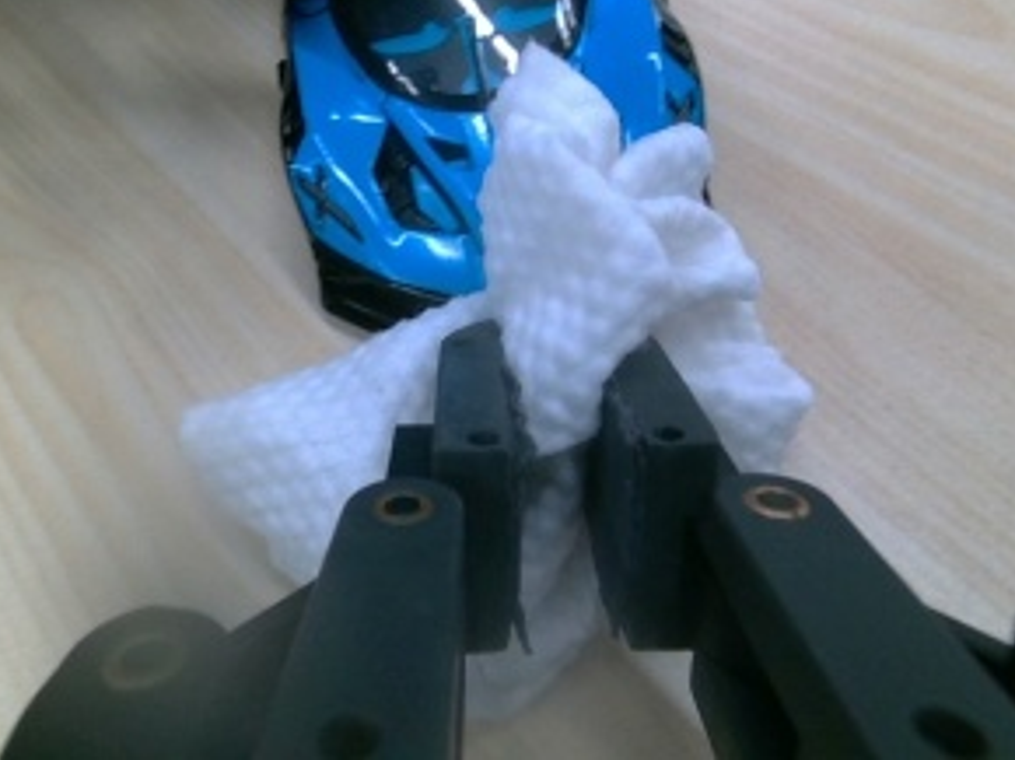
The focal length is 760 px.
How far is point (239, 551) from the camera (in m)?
0.12
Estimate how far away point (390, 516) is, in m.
0.06
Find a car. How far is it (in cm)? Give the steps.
Position in the image: (411, 26)
Edge pixels: (284, 164), (667, 8)
Size in the image = sqrt((667 - 284)^2 + (164 - 8)^2) = 414 px
Actual size ≈ 6.6 cm
Distance = focal length * actual size / size in the image = 760 * 6.6 / 414 = 12.1 cm
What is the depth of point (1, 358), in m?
0.14
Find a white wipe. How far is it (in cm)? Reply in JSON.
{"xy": [617, 260], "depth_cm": 7.5}
